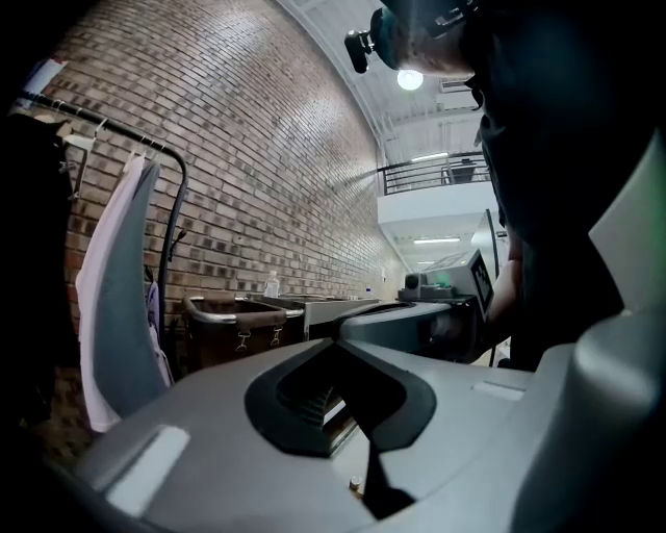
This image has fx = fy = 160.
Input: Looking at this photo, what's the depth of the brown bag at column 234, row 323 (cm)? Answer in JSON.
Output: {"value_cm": 32.5}
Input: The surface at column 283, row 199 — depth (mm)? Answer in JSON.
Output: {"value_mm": 1014}
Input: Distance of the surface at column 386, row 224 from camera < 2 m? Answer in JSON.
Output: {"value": false}
